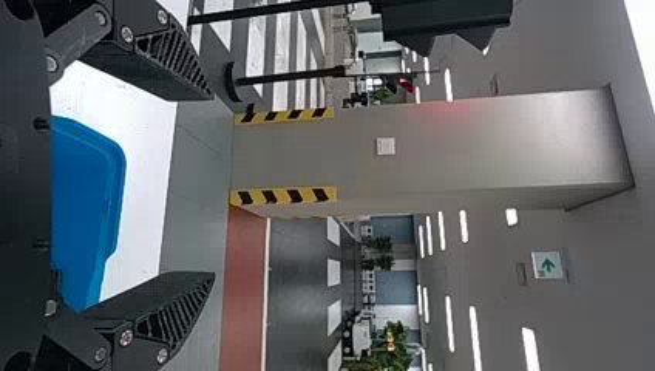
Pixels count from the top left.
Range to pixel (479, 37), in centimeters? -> I'd estimate 200 cm.
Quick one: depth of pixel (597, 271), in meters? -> It's about 2.48 m away.
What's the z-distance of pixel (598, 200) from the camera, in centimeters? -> Its depth is about 242 cm.
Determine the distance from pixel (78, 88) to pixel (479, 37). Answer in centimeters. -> About 213 cm, straight-line.
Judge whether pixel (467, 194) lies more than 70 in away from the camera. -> yes
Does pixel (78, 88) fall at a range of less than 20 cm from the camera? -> no
